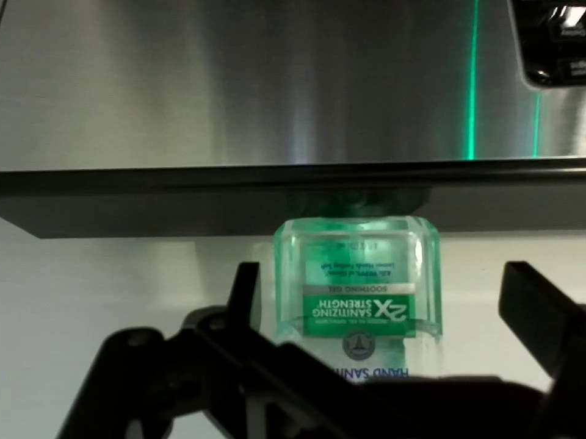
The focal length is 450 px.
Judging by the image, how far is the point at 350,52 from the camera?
7.76 inches

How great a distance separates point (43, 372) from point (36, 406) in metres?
0.019

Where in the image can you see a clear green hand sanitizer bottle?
(358, 281)

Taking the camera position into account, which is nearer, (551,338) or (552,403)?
(552,403)

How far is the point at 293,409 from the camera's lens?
0.083 metres

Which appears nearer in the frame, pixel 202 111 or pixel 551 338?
pixel 551 338

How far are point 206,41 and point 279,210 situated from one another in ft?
0.275

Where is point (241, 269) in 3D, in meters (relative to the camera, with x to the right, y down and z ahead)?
(-0.017, 0.016, 0.148)

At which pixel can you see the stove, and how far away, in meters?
(148, 91), 0.196 meters

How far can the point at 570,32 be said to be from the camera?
197 mm

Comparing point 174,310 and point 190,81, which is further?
point 174,310

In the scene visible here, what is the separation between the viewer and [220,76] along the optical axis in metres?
0.196

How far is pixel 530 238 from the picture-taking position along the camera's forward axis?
0.275 meters

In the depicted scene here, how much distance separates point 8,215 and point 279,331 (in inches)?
5.43

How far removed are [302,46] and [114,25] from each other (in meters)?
0.091

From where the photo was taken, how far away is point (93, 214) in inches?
8.17

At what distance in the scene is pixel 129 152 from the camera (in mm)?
186

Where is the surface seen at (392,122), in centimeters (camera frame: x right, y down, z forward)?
(4.1, -4.0, 18.3)

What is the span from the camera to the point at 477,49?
0.193m
